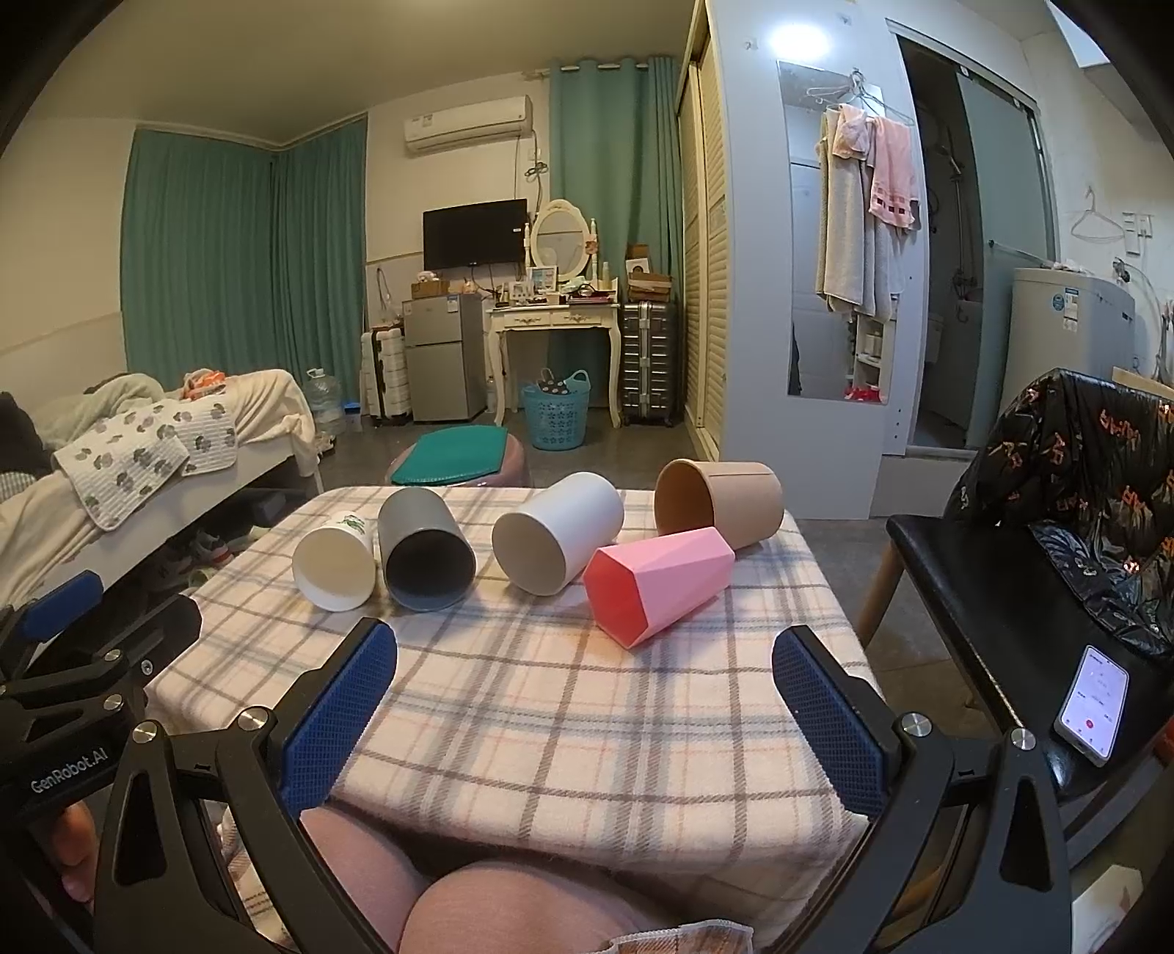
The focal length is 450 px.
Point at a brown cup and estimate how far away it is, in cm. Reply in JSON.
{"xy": [735, 498], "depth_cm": 34.0}
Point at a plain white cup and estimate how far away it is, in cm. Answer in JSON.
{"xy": [544, 541], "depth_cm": 31.7}
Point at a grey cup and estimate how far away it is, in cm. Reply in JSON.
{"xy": [430, 561], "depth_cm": 34.6}
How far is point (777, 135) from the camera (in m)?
0.971
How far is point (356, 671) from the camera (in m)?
0.085
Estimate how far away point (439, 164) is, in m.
2.420
